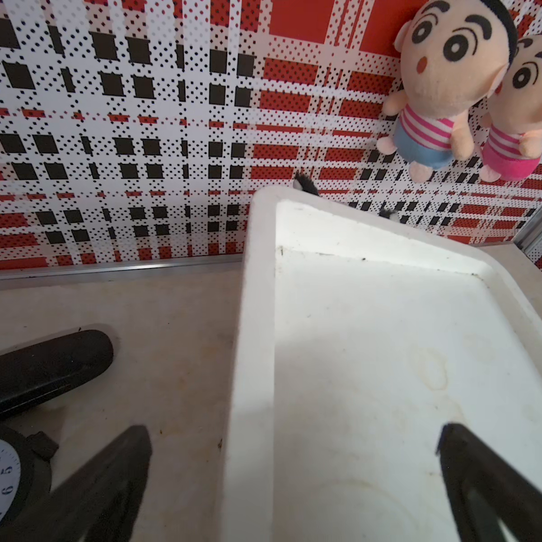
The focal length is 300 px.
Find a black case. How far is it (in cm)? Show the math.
Pixel: (25, 377)
Edge pixels: (1, 355), (20, 411)
Size in pixels = √((20 − 1)² + (411 − 355)²) = 59 px
Actual size ≈ 5.7 cm
Distance = focal length × actual size / size in pixels = 300 × 5.7 / 59 = 29.0 cm
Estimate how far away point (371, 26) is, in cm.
34.7
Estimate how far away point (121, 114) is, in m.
0.34
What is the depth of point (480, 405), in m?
0.15
